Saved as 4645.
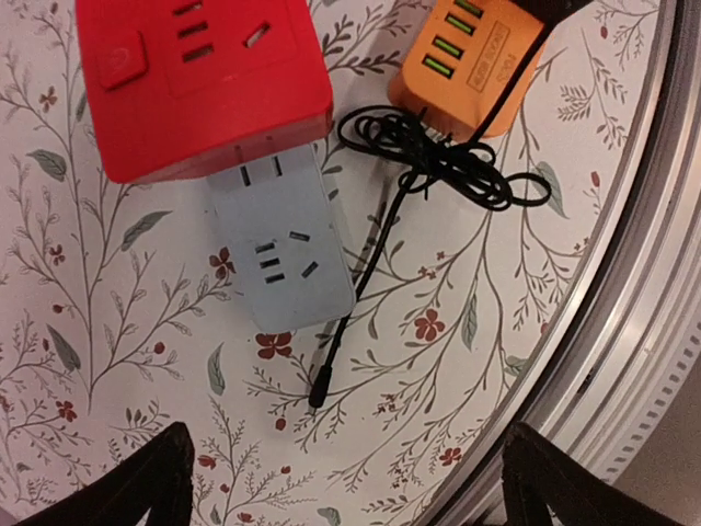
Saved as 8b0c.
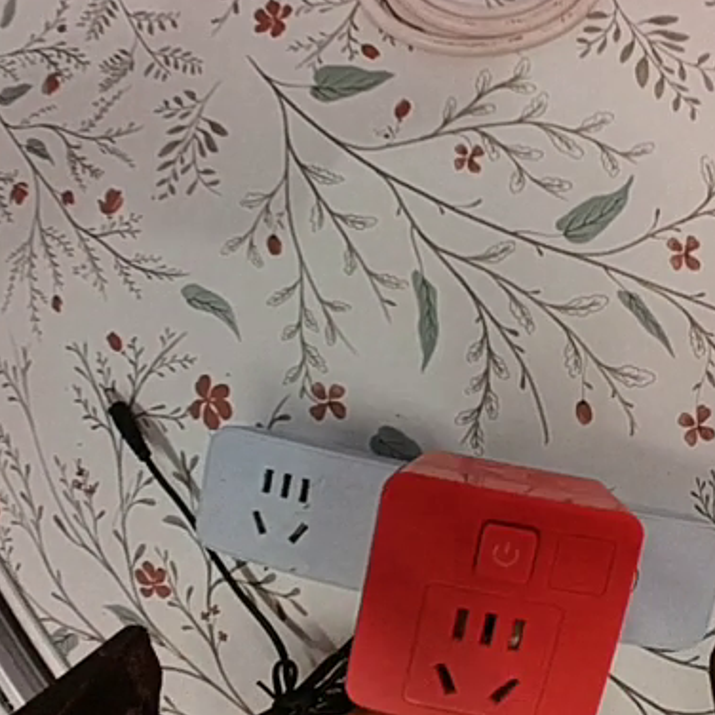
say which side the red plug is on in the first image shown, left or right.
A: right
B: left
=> B
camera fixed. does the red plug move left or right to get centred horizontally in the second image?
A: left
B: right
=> A
